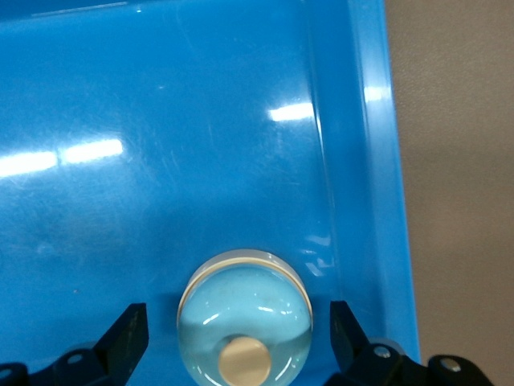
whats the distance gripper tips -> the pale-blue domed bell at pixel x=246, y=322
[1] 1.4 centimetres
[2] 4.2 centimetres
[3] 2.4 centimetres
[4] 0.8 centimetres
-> 2
